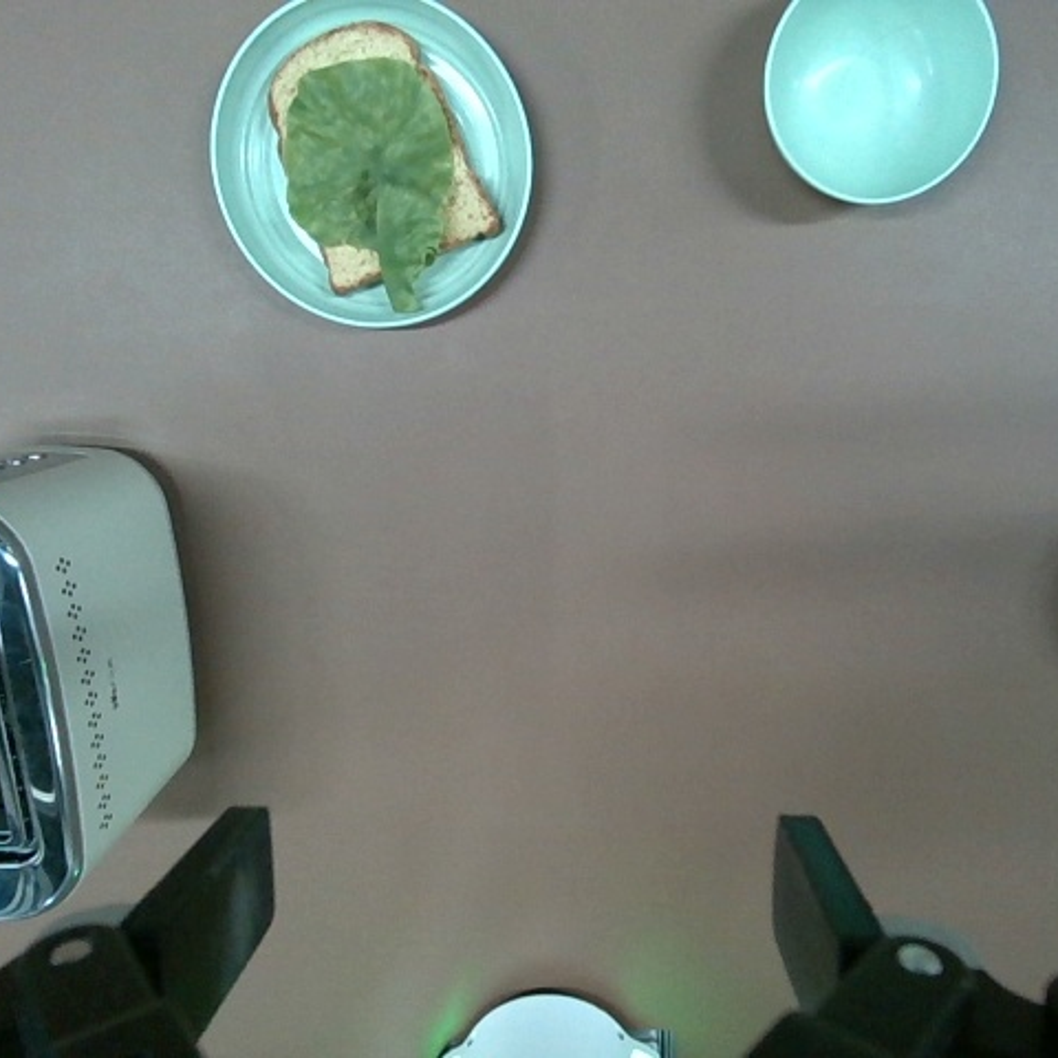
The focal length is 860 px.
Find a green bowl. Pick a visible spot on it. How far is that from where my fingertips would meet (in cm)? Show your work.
Where the fingertips would meet: at (524, 861), depth ≈ 16.4 cm
Green bowl: at (882, 87), depth ≈ 52.2 cm
Forward = object depth - fingertip depth = 52.2 - 16.4 = 35.8 cm
Right of the fingertips ≈ 19.8 cm
Down from the fingertips ≈ -34.1 cm
Total distance = √(forward² + right² + down²) = √(35.8² + 19.8² + (-34.1)²) = 53.3 cm
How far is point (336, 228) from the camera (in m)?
0.528
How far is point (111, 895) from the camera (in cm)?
68.2
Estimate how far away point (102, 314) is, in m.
0.570
